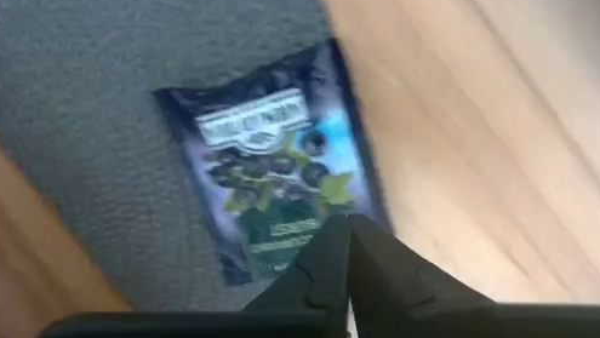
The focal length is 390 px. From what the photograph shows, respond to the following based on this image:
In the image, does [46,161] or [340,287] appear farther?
[46,161]

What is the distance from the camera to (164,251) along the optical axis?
15.4 cm

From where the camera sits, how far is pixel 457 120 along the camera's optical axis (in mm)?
123

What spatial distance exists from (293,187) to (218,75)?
0.044m

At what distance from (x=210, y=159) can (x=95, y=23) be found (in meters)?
0.057

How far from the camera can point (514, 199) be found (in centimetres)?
12.8

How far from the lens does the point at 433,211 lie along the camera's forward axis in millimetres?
134

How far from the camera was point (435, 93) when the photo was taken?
12.1cm

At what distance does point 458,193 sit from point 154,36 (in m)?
0.112

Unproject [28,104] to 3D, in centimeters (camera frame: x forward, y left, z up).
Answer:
(14.2, 9.7, 2.3)

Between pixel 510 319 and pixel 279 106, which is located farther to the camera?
pixel 279 106

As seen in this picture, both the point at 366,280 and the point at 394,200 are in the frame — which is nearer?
the point at 366,280

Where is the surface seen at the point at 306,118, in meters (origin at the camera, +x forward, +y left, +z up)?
(0.126, -0.002, 0.016)

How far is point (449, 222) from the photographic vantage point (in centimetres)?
13.5

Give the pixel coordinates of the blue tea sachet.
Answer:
(273,161)

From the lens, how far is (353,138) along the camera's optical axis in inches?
4.98

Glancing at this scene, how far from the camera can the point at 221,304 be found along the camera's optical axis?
15.9cm

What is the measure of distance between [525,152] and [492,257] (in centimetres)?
3.9
